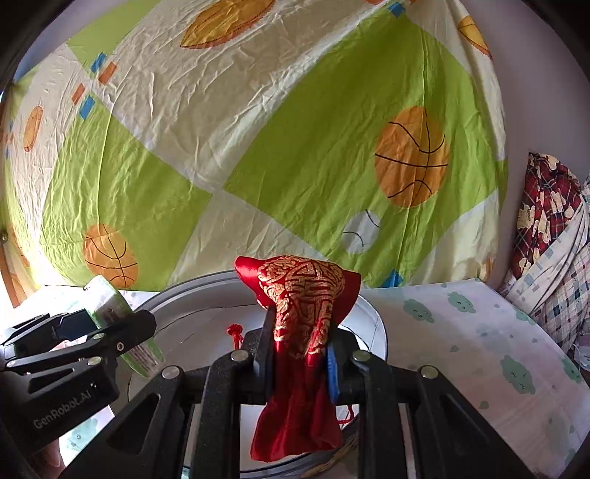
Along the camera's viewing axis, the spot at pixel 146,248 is 32.5 cm out.
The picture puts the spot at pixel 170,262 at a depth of 35.1 cm.
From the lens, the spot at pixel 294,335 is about 9.6 cm away.
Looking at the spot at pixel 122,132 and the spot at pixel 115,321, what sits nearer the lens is the spot at pixel 115,321.
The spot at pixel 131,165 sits 25.6 cm from the camera.
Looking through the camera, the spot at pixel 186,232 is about 32.6 cm away.
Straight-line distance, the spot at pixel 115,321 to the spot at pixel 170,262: 28.1 cm.
